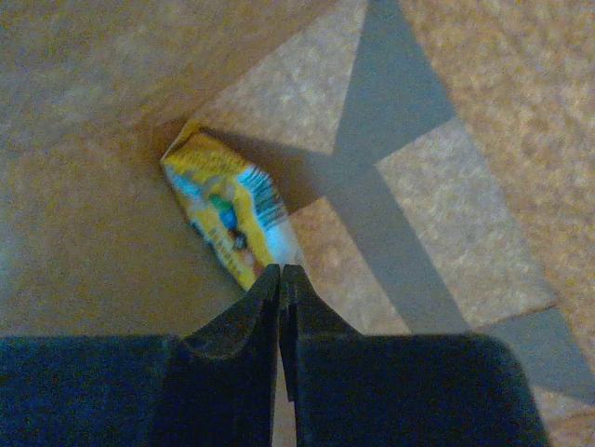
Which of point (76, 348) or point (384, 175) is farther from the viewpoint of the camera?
point (384, 175)

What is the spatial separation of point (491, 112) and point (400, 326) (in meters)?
0.14

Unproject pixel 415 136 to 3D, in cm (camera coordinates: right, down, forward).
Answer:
(6.7, -5.1, 21.1)

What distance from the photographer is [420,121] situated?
20.8 cm

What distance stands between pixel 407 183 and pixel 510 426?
0.663ft

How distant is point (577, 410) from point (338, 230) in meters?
0.18

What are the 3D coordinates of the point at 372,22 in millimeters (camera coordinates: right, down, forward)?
(40, -111, 200)

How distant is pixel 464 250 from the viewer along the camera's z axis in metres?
0.22

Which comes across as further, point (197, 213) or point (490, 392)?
point (197, 213)

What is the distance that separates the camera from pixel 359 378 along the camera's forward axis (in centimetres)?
3.2

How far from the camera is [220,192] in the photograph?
194mm

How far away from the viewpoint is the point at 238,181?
0.627 feet

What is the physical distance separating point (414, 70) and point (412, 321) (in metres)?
0.16

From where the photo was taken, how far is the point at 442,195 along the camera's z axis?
217mm

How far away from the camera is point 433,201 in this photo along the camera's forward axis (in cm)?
22.0

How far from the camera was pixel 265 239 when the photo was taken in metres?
0.19

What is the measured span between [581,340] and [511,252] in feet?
0.22

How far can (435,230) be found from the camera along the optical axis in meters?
0.23

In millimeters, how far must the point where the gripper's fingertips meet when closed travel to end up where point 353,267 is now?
104

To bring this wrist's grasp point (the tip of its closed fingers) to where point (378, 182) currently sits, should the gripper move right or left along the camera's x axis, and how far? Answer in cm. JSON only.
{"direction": "right", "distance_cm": 5.6}

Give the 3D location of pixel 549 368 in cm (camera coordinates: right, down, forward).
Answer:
(15.5, 8.8, 22.3)

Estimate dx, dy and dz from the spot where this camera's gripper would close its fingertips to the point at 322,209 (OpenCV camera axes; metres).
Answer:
(0.022, -0.028, 0.089)

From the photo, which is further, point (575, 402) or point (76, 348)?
point (575, 402)

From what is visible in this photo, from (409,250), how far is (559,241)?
82 millimetres

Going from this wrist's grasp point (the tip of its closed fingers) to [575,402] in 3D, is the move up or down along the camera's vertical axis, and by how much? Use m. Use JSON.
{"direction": "down", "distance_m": 0.089}
